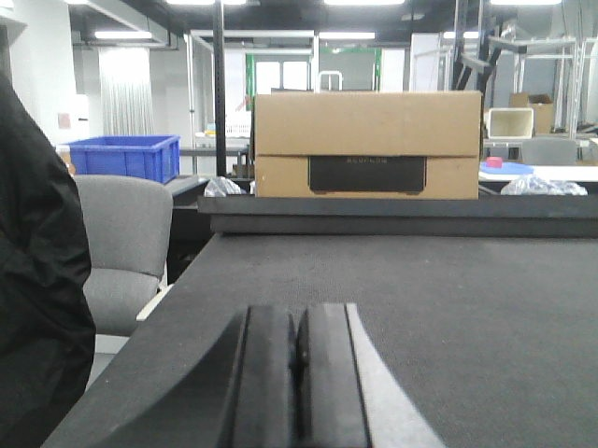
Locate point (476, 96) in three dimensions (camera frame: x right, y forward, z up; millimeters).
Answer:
(386, 951, 219)

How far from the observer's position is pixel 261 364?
8.5 centimetres

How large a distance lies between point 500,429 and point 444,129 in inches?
27.11

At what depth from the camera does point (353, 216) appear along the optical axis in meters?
0.93

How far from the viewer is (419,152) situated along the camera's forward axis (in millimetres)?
945

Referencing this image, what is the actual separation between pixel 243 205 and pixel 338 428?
875mm

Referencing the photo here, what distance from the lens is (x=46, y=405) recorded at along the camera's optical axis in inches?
22.50

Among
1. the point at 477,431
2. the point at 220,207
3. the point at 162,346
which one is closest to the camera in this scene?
the point at 477,431

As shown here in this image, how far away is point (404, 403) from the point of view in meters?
0.08

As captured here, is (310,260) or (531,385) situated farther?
(310,260)

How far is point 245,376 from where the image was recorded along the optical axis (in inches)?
3.20

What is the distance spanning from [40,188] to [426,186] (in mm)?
702

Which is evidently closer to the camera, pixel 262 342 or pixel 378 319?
pixel 262 342

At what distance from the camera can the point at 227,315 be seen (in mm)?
565

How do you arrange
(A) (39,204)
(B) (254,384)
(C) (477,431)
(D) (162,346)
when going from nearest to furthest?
1. (B) (254,384)
2. (C) (477,431)
3. (D) (162,346)
4. (A) (39,204)

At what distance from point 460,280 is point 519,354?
21.2 cm

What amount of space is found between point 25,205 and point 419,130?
0.71m

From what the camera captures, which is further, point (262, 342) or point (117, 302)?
point (117, 302)

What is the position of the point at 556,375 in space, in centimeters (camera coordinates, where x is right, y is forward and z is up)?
(24.6, 42.6, -15.8)

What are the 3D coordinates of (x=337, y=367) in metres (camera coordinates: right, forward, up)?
(0.009, 0.085, -0.030)

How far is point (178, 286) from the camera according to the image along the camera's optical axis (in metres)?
0.68

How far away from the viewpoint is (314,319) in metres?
0.10

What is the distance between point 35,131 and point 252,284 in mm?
364
